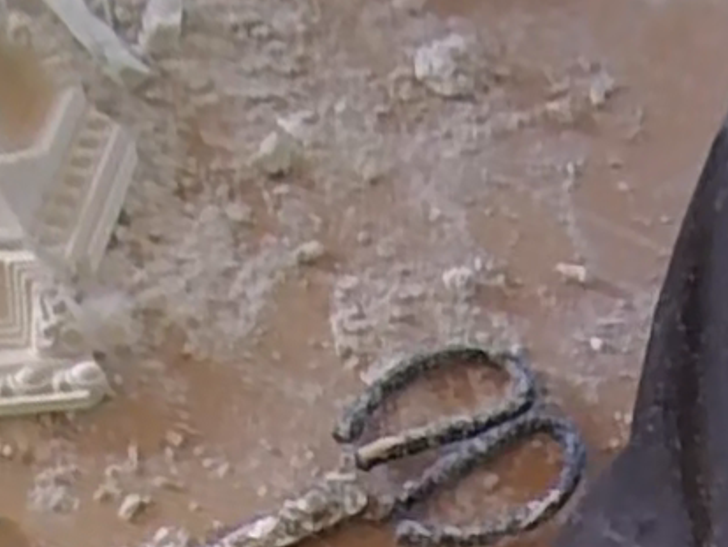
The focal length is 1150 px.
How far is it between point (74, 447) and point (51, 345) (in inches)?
1.84

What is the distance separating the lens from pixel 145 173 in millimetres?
611

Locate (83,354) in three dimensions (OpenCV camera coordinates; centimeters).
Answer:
(-12.4, 3.7, 52.8)

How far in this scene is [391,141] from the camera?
635 millimetres

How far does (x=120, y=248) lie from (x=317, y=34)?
0.18 m

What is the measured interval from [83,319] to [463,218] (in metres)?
0.20

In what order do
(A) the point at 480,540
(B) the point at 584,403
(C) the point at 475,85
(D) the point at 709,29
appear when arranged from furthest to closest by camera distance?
(D) the point at 709,29
(C) the point at 475,85
(B) the point at 584,403
(A) the point at 480,540

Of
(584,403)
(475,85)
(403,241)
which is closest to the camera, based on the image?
(584,403)

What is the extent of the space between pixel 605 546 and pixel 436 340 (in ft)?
0.50

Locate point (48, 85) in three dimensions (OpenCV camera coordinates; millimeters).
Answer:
(-163, -97, 627)

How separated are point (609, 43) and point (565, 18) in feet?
0.11

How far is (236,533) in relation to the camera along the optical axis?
48.6 cm

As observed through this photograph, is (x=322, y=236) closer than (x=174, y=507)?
No

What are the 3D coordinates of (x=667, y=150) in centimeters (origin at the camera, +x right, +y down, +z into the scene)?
(17.4, -7.1, 65.4)

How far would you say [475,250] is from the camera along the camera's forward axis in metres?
0.59

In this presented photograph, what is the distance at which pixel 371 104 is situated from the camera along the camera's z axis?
0.65 meters

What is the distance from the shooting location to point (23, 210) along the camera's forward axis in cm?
57.9

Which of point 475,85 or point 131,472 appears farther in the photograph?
point 475,85

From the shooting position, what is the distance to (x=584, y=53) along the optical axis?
2.269 feet

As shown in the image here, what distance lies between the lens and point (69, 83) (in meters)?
0.62

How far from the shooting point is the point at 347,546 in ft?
1.60

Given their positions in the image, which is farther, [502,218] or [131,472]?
[502,218]

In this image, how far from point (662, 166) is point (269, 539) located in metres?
0.32
